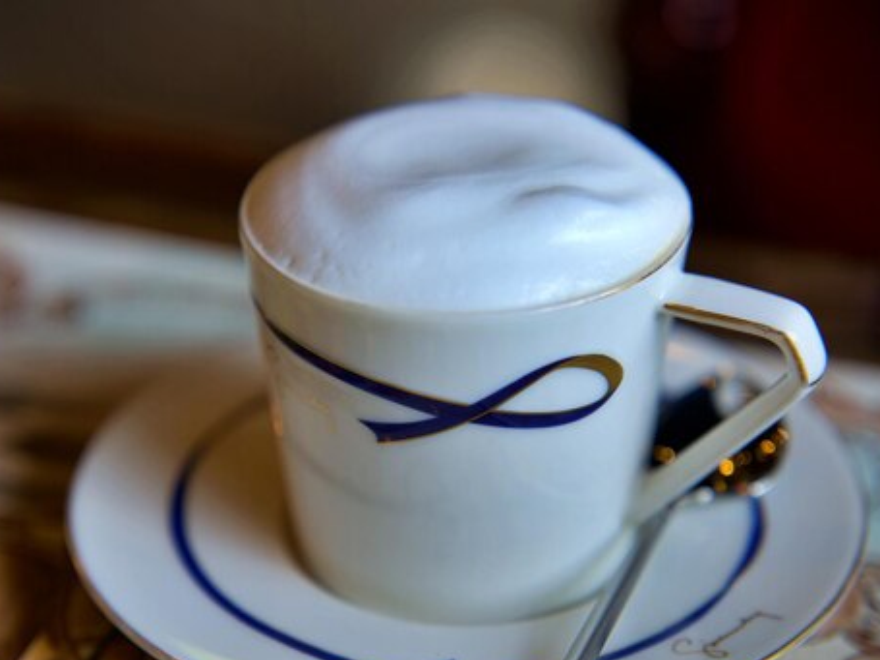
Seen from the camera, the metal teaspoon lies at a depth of 35.5 cm.
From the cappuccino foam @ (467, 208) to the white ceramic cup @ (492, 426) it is 3.9 cm.
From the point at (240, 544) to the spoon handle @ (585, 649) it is 7.9 cm.
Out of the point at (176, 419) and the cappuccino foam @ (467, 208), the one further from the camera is the point at (176, 419).
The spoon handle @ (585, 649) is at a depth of 31.8 cm.
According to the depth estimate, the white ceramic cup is 31.1 cm from the camera.
